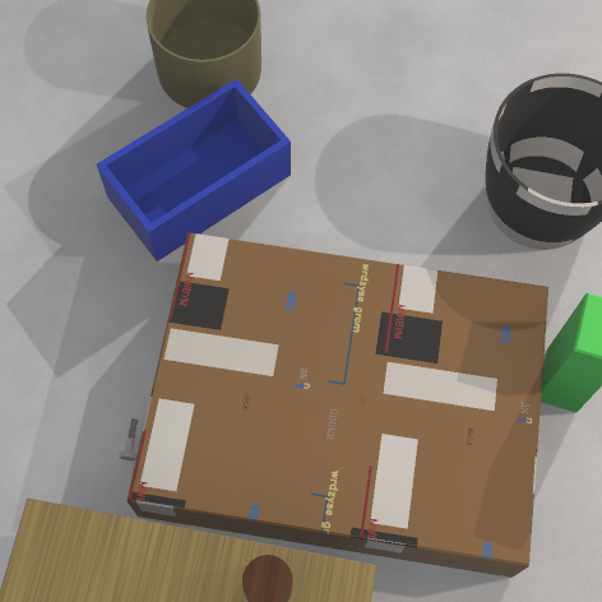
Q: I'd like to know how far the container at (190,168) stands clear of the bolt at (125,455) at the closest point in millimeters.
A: 74
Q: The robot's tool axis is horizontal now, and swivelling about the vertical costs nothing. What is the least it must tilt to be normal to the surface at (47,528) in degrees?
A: 90
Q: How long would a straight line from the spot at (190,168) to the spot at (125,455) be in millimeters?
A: 138
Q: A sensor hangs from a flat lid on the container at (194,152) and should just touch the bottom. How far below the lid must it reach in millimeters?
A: 27
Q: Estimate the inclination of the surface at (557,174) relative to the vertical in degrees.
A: 90
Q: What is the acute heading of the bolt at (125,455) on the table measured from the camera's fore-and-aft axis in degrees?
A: 4
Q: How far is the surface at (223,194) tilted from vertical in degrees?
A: 0
